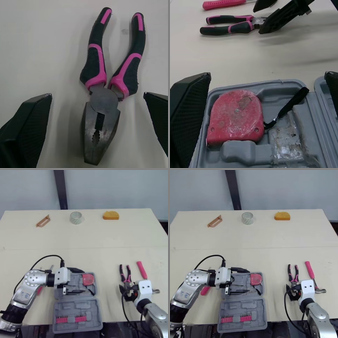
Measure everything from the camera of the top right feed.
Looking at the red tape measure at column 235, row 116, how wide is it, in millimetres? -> 60 millimetres.
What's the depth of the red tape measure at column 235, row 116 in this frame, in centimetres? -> 19.3 centimetres.
